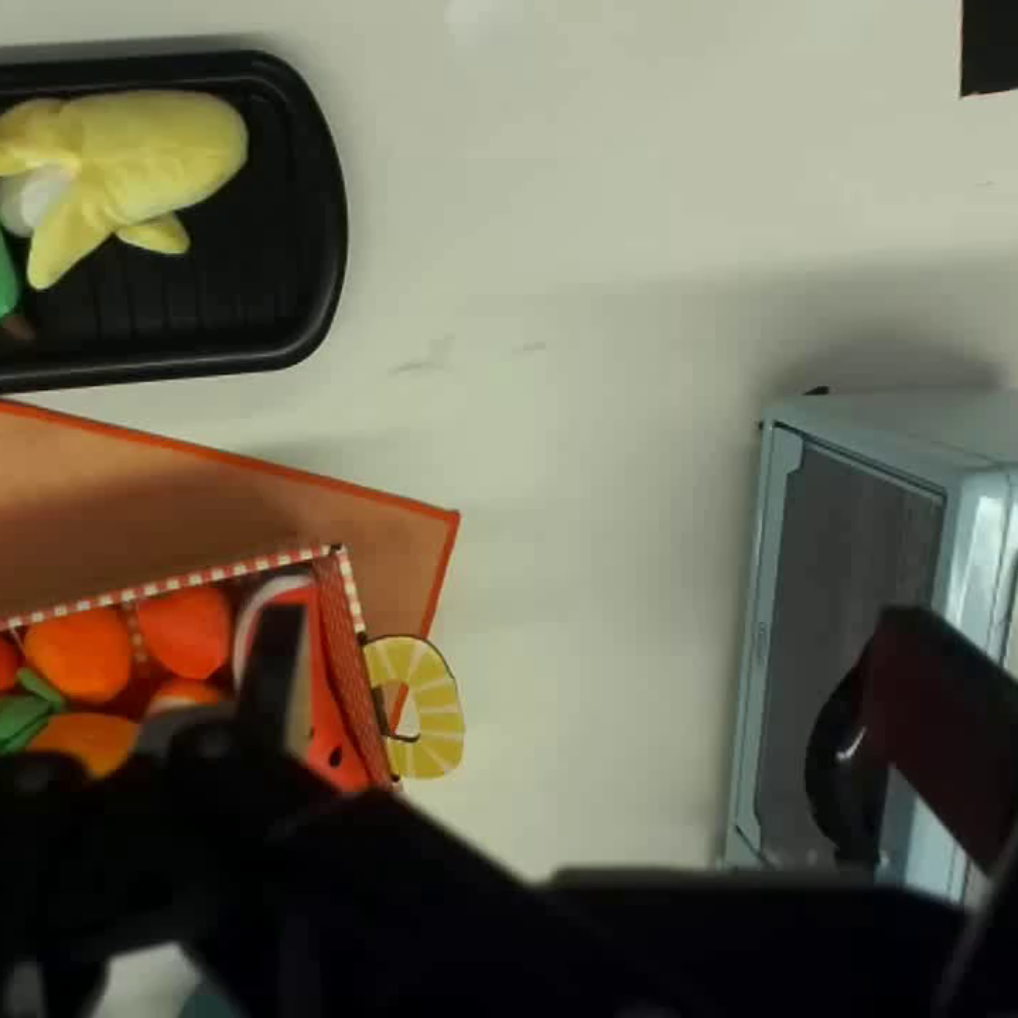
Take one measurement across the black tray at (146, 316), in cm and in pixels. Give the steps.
Real span ≈ 15.3 cm
Opposite edges: (65, 62), (84, 384)
Apparent span = sqrt((84 - 65)^2 + (384 - 62)^2) = 323 px
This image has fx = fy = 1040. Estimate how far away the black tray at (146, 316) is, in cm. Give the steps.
Depth = focal length * real span / apparent span = 1040 * 15.3 / 323 = 49.3 cm
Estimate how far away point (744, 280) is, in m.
0.583
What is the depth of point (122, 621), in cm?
54.5
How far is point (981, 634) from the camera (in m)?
0.419
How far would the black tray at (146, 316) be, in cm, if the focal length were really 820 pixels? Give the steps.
Depth = focal length * real span / apparent span = 820 * 15.3 / 323 = 38.8 cm
